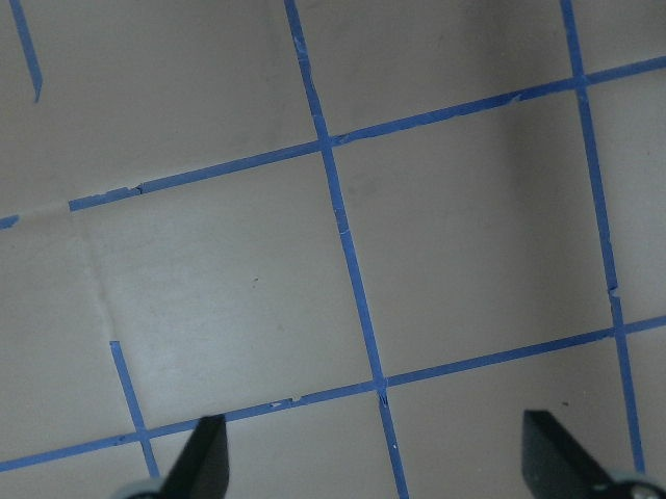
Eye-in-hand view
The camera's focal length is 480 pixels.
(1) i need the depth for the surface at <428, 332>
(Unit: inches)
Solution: Close to 18.6 in.
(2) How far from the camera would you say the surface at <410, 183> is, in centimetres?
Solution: I'd estimate 45.3 cm.
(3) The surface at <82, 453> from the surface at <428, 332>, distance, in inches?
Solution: Best guess: 14.7 in.
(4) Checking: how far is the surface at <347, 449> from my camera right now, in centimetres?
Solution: 49.1 cm from the camera.
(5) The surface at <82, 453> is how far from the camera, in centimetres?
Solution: Close to 49.4 cm.
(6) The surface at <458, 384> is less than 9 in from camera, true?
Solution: No.
